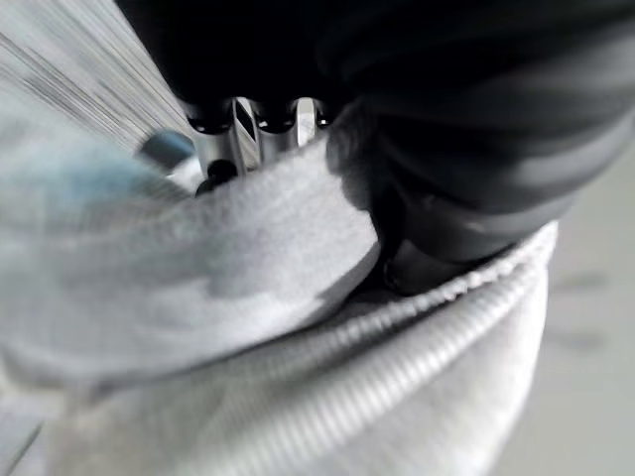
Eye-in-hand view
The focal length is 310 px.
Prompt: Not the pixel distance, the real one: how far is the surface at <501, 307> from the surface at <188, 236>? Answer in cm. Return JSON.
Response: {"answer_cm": 7.5}

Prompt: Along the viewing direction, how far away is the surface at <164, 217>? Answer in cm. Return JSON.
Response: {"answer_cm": 7.4}

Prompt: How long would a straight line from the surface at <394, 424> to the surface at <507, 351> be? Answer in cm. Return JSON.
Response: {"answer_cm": 3.3}

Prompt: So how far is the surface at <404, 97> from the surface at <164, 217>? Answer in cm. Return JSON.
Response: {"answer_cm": 6.0}

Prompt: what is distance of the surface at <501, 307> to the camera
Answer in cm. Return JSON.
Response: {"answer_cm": 7.1}

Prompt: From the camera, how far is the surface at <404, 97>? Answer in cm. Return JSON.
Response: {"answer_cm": 6.2}

